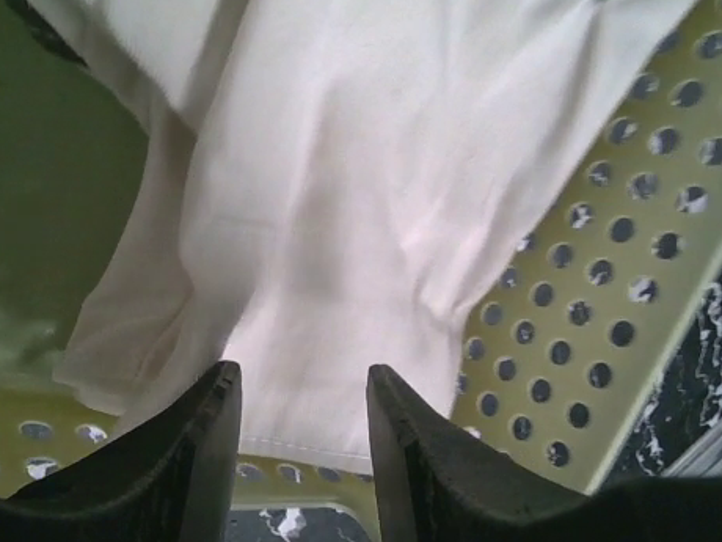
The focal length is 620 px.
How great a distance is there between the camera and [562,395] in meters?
0.204

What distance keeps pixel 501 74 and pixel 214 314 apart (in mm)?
101

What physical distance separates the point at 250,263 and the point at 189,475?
69mm

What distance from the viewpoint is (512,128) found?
0.182 m

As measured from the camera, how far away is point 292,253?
0.157m

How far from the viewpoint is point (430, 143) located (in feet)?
0.564

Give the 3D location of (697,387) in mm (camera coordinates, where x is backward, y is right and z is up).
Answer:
(-411, 216, -75)

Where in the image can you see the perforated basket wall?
[649, 231]

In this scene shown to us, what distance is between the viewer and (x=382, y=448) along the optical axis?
0.393 feet

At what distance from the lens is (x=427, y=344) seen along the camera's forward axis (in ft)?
0.647

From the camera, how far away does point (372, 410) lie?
5.42 inches

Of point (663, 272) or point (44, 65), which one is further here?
point (663, 272)

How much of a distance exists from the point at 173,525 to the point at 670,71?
0.623ft

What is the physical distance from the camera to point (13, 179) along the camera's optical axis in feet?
0.491

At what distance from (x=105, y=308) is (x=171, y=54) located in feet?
0.212

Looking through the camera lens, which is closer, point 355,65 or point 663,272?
point 355,65

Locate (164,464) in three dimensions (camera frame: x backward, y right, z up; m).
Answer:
(-0.081, -0.027, -0.026)

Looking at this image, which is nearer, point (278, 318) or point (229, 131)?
point (229, 131)
